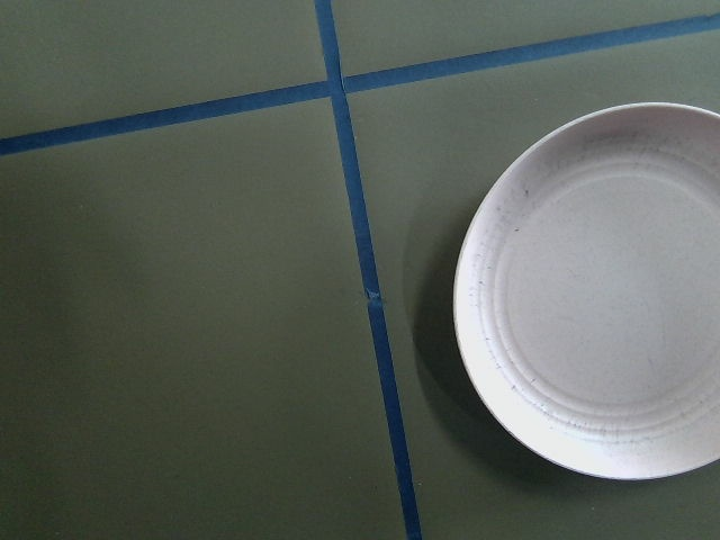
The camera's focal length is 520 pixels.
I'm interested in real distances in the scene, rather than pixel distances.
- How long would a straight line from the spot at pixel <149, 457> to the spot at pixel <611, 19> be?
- I'd say 41.5cm.
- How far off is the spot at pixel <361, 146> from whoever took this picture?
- Looks like 33.4cm.
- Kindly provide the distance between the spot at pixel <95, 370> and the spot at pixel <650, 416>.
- That's roughly 36.6cm.
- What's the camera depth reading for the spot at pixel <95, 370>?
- It's 34.6cm away.
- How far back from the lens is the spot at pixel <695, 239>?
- The depth is 33.2cm.
